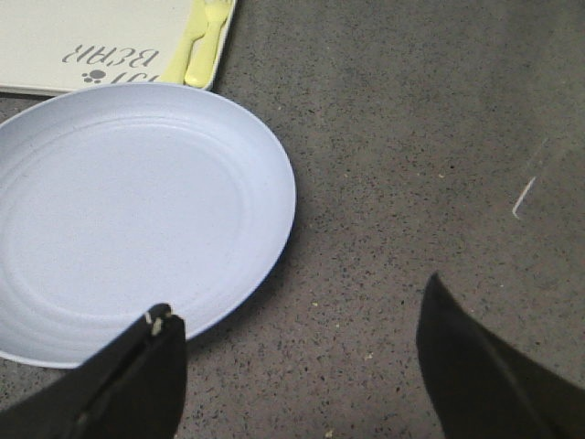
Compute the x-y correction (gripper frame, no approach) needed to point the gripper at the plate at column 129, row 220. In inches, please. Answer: left 4.5, down 1.8
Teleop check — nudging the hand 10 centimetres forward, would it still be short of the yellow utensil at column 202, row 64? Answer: Yes.
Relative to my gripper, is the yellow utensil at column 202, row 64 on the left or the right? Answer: left
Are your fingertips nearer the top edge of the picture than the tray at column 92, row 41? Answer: No.
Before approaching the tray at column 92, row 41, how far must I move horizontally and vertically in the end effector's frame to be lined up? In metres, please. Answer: left 0.194, up 0.068
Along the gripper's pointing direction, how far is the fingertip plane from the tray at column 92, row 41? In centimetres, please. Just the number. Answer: 36.3
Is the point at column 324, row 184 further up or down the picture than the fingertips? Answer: Up.
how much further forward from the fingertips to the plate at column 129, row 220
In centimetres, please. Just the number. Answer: 18.7
